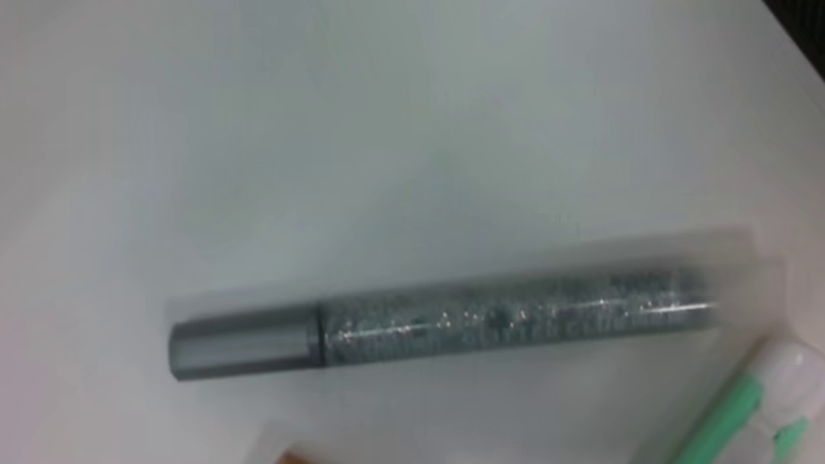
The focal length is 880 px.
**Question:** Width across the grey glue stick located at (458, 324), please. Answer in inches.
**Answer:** Around 0.6 in, I'd say.

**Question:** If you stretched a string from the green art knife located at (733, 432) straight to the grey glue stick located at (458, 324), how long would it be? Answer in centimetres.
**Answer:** Roughly 6.0 cm.

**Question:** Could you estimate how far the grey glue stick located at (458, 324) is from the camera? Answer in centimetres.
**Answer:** The grey glue stick located at (458, 324) sits about 18.7 cm away.

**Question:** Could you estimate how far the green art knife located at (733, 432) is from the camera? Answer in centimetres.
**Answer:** Somewhere near 18.2 cm.

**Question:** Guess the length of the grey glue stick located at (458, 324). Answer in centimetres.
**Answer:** 11.4 cm, roughly.

